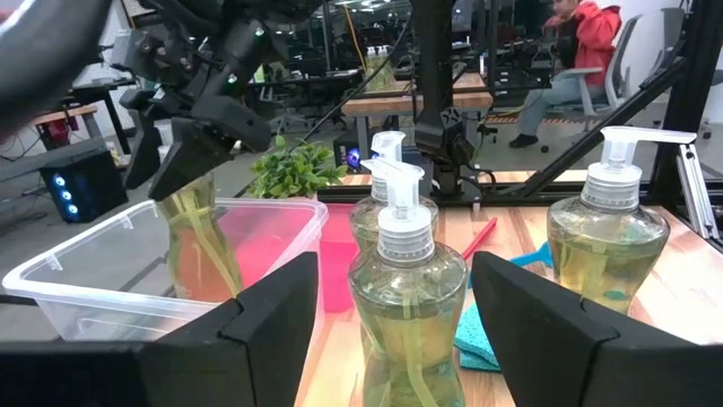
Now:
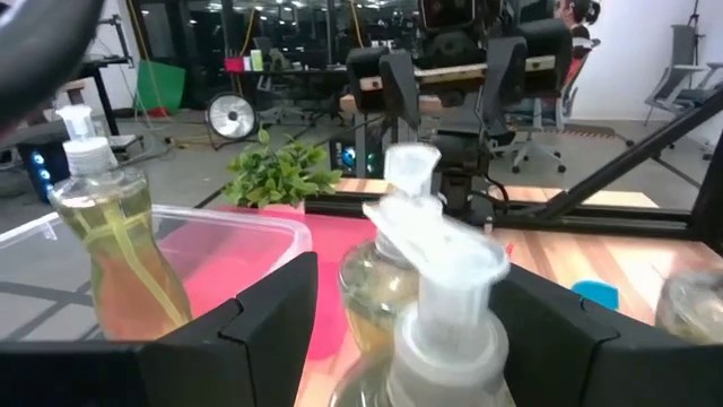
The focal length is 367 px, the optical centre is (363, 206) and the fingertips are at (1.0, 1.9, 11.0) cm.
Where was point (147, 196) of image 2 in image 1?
[211, 184]
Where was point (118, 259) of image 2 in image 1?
[191, 235]
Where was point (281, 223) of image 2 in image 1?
[304, 202]
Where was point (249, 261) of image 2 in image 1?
[281, 236]
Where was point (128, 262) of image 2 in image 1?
[198, 237]
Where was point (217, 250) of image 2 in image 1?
[255, 229]
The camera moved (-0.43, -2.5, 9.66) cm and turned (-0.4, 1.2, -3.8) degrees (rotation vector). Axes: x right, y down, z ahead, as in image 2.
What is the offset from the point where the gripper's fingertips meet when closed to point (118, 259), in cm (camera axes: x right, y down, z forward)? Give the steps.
Same point in image 1: (191, 235)
Lens distortion: small
Corrected for the turn = (191, 235) rotated by (0.4, -1.2, 3.8) degrees = (180, 221)
Parallax in x = 180 − 118 = 62 px
Pixels from centre = 180 − 363 = -183 px
Depth = (focal length × move right − pixels from centre × move ahead) / parallax = (367 × (-0.43) − (-183) × 9.66) / 62 = (-157.81 − (-1767.78)) / 62 = 1609.97 / 62 = 26.0 cm
Right of the camera ≈ -17.6 cm
Down from the camera ≈ 3.8 cm
Offset = (right, down, depth) − fingertips = (-17.6, 3.8, 26.0) − (1.0, 1.9, 11.0) = (-18.6, 1.9, 15.0) cm
If I closed now, would that point be between the fingertips? no
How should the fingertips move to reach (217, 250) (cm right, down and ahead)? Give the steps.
Same point in image 1: (255, 229)
Lens distortion: small
Corrected for the turn = (255, 229) rotated by (0.4, -1.2, 3.8) degrees = (245, 219)
Parallax in y = 219 − 250 = -31 px
Pixels from centre = 219 − 206 = 13 px
Depth = (focal length × move down − pixels from centre × move ahead) / parallax = (367 × (-2.5) − 13 × 9.66) / (-31) = (-917.5 − 125.58) / (-31) = -1043.08 / (-31) = 33.6 cm
Right of the camera = (x − centre x) × depth / focal length = (217 − 363) × 33.6 / 367 = -13.4 cm
Down from the camera = (y − centre y) × depth / focal length = (250 − 206) × 33.6 / 367 = 4.0 cm
Offset = (right, down, depth) − fingertips = (-13.4, 4.0, 33.6) − (1.0, 1.9, 11.0) = (-14.4, 2.1, 22.6) cm
If I closed now, would that point be between the fingertips? no
